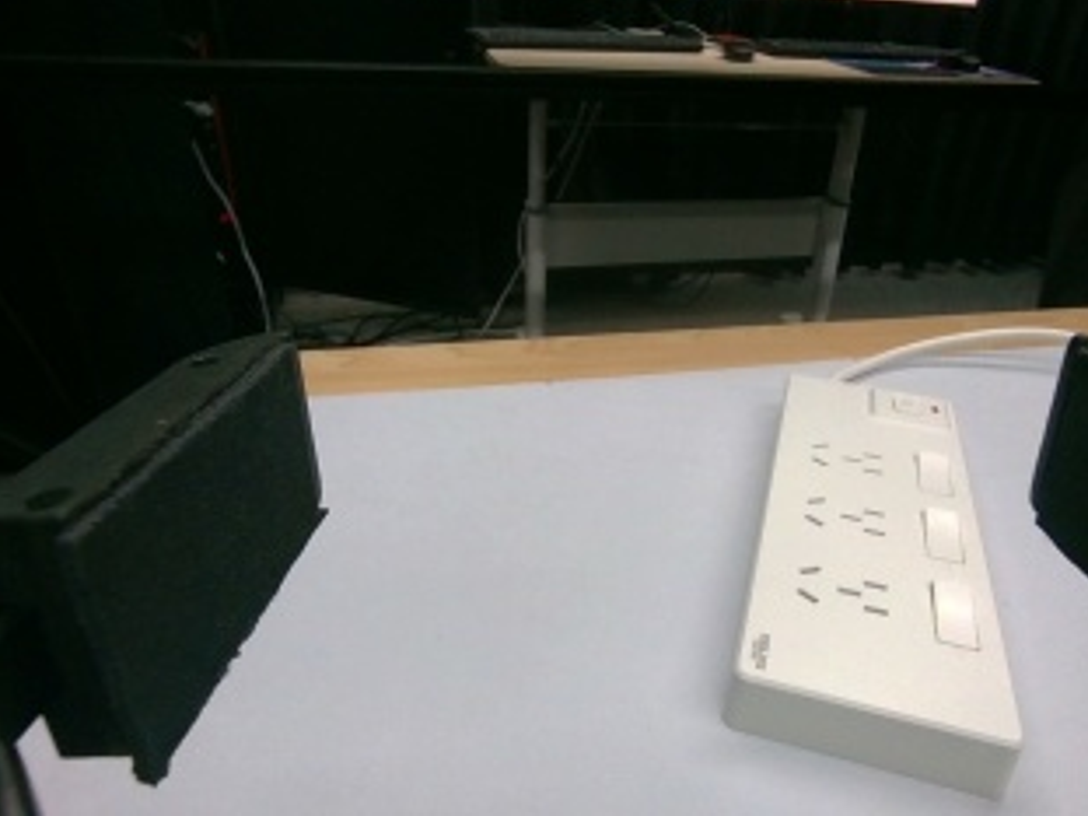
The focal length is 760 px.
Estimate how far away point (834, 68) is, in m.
1.266
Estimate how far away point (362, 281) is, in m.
2.011
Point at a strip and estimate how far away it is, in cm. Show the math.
Position in the image: (876, 590)
Edge pixels: (753, 558), (990, 603)
Apparent size = sqrt((990 - 753)**2 + (603 - 558)**2) = 241 px
Physical size ~ 8.5 cm
Depth = focal length * physical size / apparent size = 760 * 8.5 / 241 = 26.8 cm
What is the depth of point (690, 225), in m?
1.940
